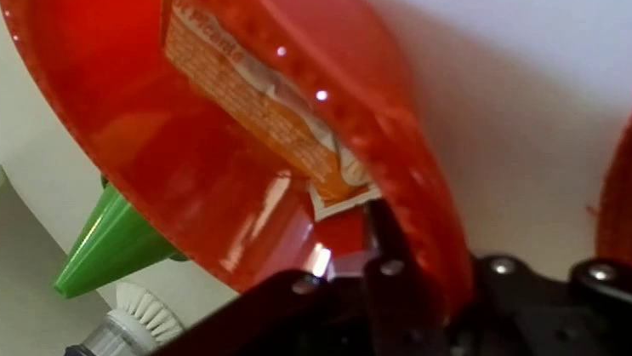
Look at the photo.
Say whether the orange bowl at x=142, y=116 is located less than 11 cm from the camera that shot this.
No
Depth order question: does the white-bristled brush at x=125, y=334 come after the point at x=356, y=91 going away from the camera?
Yes
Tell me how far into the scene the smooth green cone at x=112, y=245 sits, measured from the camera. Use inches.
12.2 in
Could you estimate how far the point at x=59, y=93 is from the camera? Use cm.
18.9 cm
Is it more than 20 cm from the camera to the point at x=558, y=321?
No
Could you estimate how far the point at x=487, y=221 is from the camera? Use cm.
18.8 cm
